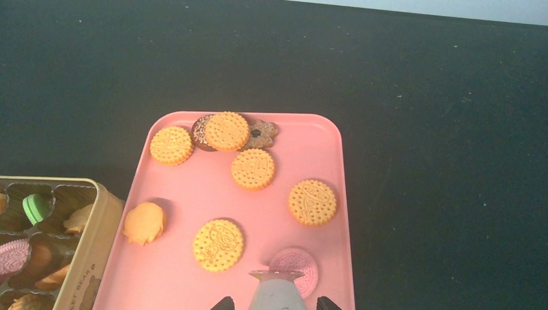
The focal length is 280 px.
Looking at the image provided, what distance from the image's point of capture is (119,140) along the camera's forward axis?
0.332 metres

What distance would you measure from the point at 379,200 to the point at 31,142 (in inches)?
16.07

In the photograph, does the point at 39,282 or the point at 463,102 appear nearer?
the point at 39,282

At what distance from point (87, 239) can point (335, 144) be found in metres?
0.252

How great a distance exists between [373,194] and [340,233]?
0.058m

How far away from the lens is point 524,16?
0.431 metres

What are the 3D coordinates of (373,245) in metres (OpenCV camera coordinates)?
(0.098, 0.085, 0.265)

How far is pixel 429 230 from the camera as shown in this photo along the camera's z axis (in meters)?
0.270

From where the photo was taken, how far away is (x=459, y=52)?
0.389 m

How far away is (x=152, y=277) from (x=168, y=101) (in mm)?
212

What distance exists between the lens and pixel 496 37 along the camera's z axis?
40.2 centimetres

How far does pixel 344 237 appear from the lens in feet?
0.861

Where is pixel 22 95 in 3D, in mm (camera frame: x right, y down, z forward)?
(-335, -82, 374)

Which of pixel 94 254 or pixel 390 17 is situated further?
pixel 390 17

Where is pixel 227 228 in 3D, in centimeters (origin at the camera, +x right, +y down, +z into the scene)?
(-4.2, 7.0, 26.7)

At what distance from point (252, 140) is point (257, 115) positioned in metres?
0.036

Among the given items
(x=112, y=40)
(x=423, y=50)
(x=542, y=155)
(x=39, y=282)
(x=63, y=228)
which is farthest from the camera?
(x=112, y=40)

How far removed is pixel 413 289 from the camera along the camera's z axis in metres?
0.245

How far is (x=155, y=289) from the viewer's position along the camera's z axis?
24.8cm

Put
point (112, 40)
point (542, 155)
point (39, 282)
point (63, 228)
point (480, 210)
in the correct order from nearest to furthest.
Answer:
point (39, 282)
point (63, 228)
point (480, 210)
point (542, 155)
point (112, 40)

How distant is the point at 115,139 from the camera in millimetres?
333

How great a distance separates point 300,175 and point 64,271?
0.729 feet

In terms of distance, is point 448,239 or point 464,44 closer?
point 448,239
